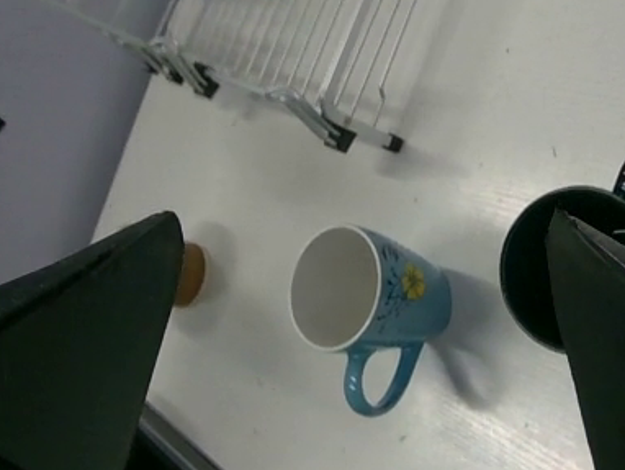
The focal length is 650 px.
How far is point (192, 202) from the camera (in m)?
0.72
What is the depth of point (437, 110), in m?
0.54
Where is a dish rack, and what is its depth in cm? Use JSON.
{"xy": [293, 5], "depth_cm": 70.9}
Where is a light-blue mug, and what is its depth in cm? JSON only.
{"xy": [395, 298], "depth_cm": 40.3}
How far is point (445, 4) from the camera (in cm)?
56.9
